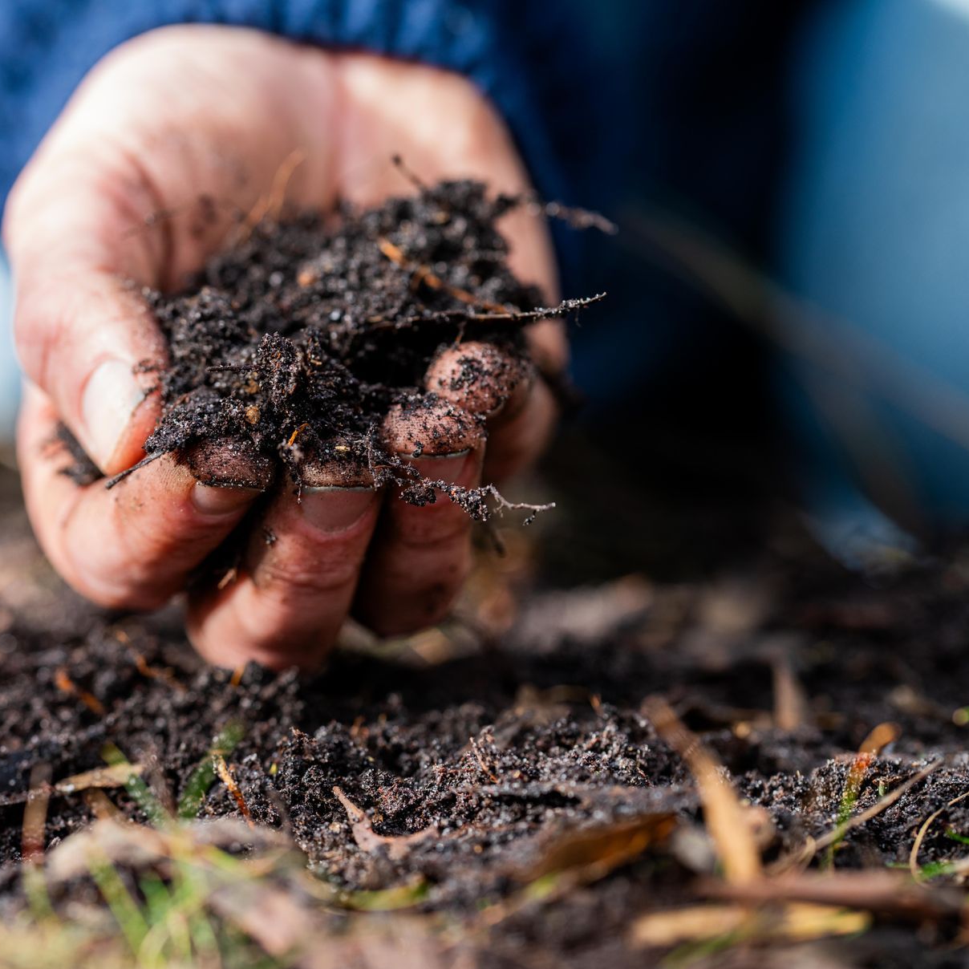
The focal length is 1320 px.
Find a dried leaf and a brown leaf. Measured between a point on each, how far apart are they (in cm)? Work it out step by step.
Dried leaf: at (746, 924), depth ~ 17.5 cm
Brown leaf: at (601, 847), depth ~ 18.5 cm
Gap across the image ~ 1.9 cm
Depth gap = 18.5 - 17.5 = 1.0 cm
Total distance = sqrt(gap across the image**2 + depth gap**2) = sqrt(1.9**2 + 1.0**2) = 2.1 cm
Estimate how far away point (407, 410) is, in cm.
23.0
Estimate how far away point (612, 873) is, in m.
0.19
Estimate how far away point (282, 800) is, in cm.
22.3
